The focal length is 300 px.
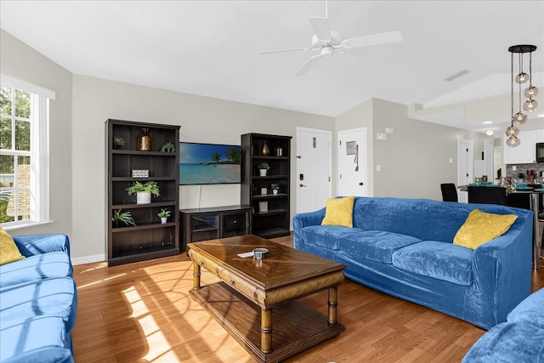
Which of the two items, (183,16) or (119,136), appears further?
(119,136)

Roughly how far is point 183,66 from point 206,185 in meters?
1.83

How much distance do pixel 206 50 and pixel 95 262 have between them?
3094 millimetres

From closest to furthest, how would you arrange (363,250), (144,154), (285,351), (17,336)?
(17,336)
(285,351)
(363,250)
(144,154)

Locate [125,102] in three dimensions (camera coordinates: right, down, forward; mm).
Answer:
(-2024, -1091, 4203)

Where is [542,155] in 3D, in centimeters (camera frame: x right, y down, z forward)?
(574, -56, 645)

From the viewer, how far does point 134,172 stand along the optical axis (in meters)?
4.12

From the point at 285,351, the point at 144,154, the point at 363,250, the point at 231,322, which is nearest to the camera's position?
the point at 285,351

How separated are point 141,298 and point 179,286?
403mm

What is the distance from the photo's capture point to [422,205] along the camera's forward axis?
10.9 feet

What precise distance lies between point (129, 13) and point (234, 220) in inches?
125

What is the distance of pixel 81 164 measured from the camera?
12.8ft

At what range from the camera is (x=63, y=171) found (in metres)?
3.76

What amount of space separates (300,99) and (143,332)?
441 centimetres

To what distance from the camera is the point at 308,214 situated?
4.02 metres

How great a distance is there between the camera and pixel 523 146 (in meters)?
6.78

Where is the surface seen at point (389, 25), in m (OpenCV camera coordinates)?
(1.42, -1.88, 3.67)

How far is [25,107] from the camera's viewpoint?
3.42 m

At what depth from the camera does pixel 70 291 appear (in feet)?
6.10

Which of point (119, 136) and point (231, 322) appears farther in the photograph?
point (119, 136)

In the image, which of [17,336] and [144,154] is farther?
[144,154]

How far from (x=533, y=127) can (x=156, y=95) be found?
7.76 m

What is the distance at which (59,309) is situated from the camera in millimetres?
1628
